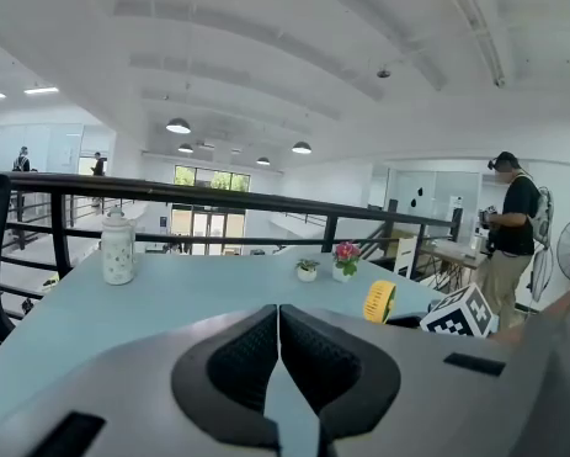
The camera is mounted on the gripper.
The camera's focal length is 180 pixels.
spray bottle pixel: not in view
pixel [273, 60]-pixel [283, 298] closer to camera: pixel [283, 298]
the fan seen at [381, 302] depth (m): 0.29
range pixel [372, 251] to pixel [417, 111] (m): 3.19
